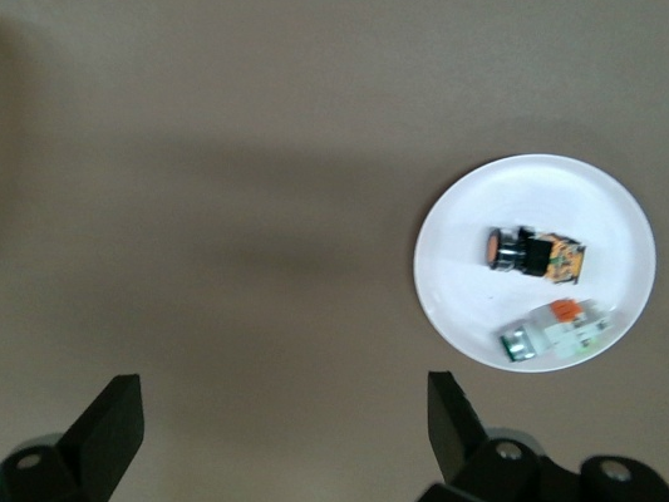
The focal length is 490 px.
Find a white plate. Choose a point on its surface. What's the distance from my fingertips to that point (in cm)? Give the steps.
Where the fingertips would meet: pixel (284, 382), depth ≈ 16.4 cm
White plate: pixel (552, 193), depth ≈ 39.2 cm
Ahead = object depth - fingertip depth = 39.2 - 16.4 = 22.8 cm
Right of the fingertips ≈ 20.2 cm
Down from the fingertips ≈ -6.9 cm
Distance = √(ahead² + right² + down²) = √(22.8² + 20.2² + (-6.9)²) = 31.2 cm
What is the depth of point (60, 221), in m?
0.483
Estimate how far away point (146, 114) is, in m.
0.447
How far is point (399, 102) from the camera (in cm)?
40.5
